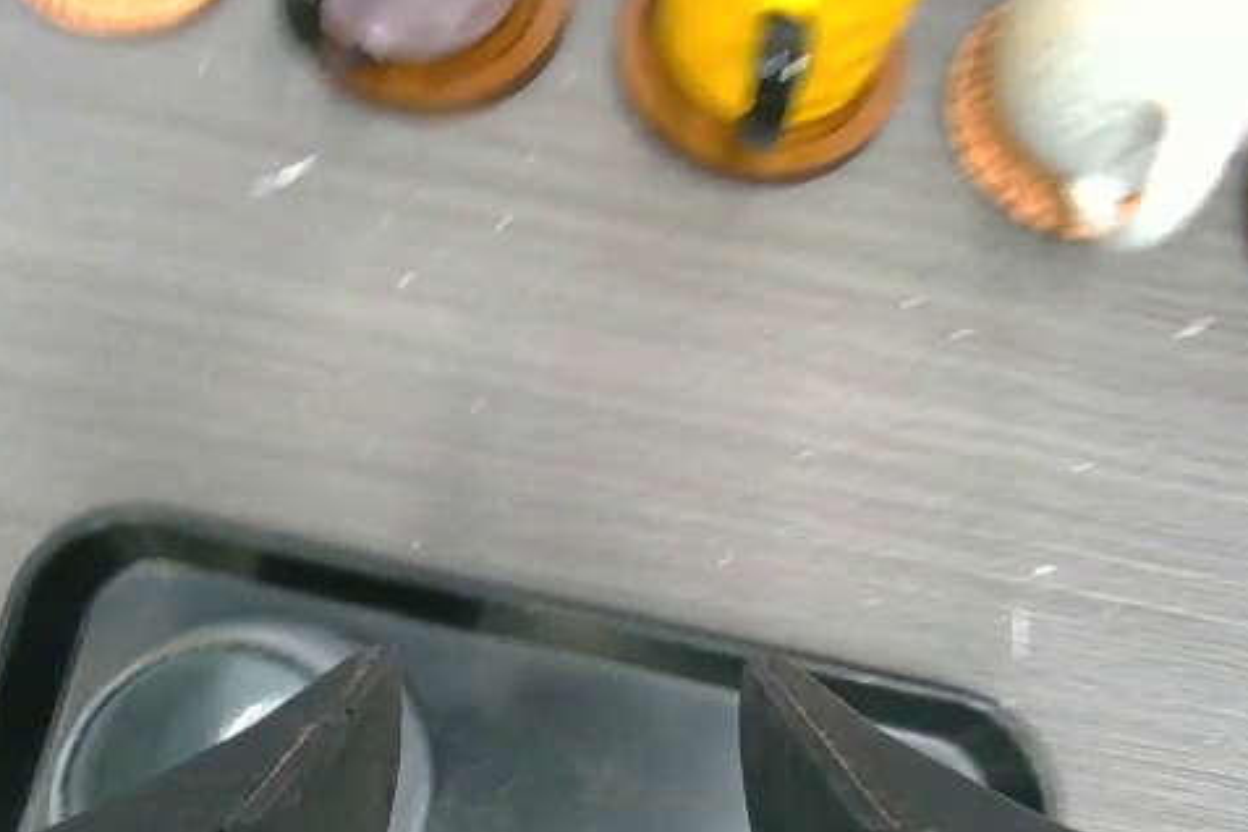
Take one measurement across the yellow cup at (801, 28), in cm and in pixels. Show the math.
Physical size ≈ 8.4 cm
Edge pixels: (658, 28), (903, 28)
Size in the image = 903 − 658 = 245 px
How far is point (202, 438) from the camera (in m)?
0.358
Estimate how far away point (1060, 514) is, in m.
0.365
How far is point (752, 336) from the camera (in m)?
0.373
